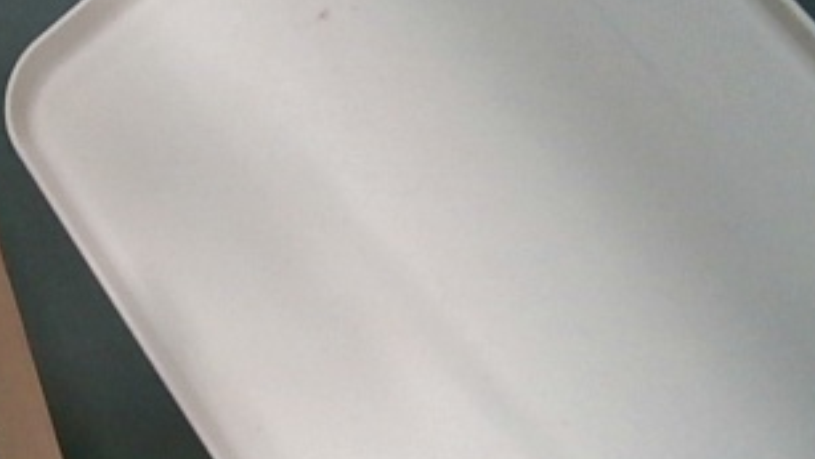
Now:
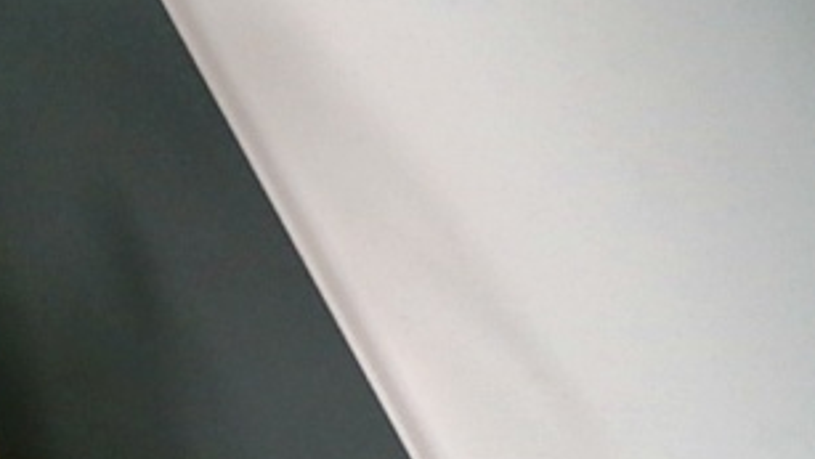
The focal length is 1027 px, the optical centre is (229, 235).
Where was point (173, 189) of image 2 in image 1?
[59, 336]
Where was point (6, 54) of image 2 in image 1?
out of view
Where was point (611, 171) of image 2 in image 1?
[415, 283]
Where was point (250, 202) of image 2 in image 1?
[124, 341]
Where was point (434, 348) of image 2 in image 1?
[287, 452]
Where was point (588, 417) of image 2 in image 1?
out of view
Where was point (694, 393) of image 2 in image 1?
out of view
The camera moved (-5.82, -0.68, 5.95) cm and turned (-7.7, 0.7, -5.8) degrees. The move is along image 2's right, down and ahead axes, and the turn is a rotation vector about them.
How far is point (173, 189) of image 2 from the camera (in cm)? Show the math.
In image 1: (59, 336)
Lens distortion: small
With the camera's turn undone = (59, 336) rotated by (7.7, -0.7, 5.8) degrees = (44, 180)
Parallax in x = 44 - 173 = -129 px
Pixels from centre = 44 - 229 = -185 px
Depth = (focal length * move right - pixels from centre * move ahead) / parallax = (1027 * (-5.82) - (-185) * 5.95) / (-129) = (-5977.14 - (-1100.75)) / (-129) = -4876.39 / (-129) = 37.8 cm
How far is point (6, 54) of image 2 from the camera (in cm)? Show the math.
In image 1: out of view, so can't triangulate
Depth by eye: about 39.3 cm
